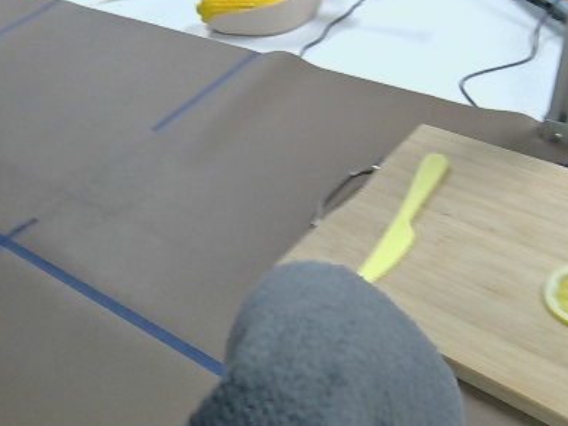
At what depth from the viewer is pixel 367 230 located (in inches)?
22.51

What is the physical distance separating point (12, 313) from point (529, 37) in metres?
0.832

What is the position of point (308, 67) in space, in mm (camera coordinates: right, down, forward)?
(28, -175, 816)

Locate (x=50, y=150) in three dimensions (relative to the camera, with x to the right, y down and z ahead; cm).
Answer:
(-25.9, -6.9, 73.7)

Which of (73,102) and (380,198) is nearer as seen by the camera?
(380,198)

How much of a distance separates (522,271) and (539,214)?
69mm

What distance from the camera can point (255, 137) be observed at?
71.7cm

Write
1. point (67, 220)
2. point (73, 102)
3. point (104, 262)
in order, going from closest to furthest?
point (104, 262) → point (67, 220) → point (73, 102)

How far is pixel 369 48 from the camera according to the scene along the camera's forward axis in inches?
41.41

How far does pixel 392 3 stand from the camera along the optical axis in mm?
1158

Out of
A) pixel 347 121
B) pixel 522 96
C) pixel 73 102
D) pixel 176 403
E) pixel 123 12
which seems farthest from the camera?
pixel 123 12

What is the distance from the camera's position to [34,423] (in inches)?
18.64

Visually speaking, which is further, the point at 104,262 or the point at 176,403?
the point at 104,262

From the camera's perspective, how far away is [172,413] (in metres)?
0.471

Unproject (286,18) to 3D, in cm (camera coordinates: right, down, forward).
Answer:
(0.3, -31.8, 111.1)

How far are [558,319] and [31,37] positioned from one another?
2.645 feet

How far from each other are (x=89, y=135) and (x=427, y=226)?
0.397 meters

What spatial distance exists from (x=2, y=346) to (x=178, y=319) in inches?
5.69

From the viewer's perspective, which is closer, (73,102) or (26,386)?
(26,386)

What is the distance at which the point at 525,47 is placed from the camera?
100.7 cm

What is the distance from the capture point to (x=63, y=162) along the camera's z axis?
0.717m

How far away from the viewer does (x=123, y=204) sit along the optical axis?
25.74 inches

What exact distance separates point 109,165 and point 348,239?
28.4cm
